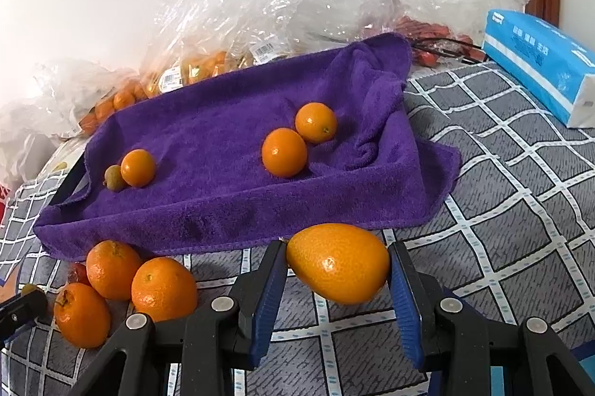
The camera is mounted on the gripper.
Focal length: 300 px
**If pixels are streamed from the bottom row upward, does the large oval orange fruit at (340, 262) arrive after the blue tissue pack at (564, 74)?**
no

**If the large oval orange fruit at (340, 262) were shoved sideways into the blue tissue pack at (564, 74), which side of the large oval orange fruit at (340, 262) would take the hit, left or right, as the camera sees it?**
right

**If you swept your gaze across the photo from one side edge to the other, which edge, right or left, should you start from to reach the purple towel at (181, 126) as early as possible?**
left

